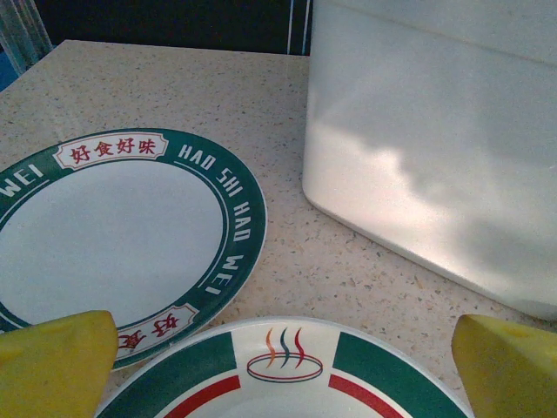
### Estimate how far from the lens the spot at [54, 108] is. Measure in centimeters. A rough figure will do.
31 cm

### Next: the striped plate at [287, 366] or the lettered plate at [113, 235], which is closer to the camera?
the striped plate

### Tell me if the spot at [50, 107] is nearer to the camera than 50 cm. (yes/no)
yes

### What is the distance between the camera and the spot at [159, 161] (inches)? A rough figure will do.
10 in

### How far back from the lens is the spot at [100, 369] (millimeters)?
86 mm

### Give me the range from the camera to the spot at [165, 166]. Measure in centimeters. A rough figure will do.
25 cm

